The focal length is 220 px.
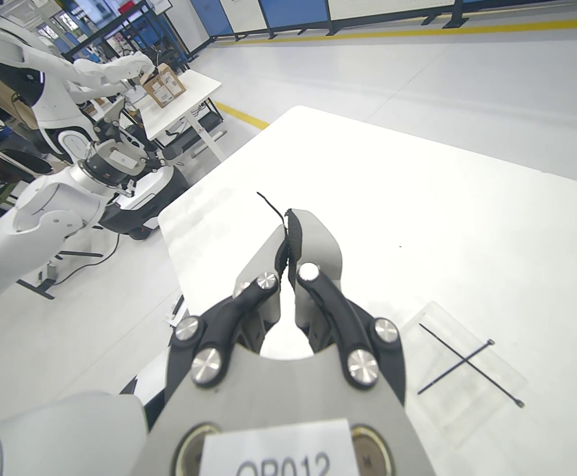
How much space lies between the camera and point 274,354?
0.993ft

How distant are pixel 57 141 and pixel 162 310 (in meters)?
1.220

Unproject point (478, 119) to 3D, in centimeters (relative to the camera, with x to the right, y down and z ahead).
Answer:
(103.7, -59.8, 113.3)

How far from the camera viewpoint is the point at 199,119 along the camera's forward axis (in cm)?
253.1

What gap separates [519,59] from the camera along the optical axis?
4.002 ft

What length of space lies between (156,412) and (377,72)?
7.996 feet

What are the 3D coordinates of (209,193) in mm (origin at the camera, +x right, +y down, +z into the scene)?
(-236, -97, 582)

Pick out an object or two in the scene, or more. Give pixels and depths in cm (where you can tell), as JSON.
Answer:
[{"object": "white worktop", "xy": [405, 203], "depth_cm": 35.6}, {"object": "clear tray", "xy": [451, 405]}]

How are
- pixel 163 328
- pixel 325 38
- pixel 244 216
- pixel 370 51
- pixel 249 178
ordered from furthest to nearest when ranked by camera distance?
pixel 325 38 → pixel 370 51 → pixel 163 328 → pixel 249 178 → pixel 244 216

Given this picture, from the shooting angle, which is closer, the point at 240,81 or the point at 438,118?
the point at 438,118

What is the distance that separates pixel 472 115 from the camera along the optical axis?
116.0cm

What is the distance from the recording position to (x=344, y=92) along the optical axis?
1739 millimetres

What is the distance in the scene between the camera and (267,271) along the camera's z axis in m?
0.093

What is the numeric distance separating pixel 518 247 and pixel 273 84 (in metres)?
2.710

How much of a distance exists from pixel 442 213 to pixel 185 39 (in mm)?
5573

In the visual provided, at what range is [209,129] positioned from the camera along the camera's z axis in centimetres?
237.2

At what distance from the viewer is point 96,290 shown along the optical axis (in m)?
1.694

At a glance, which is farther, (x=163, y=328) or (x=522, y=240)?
(x=163, y=328)
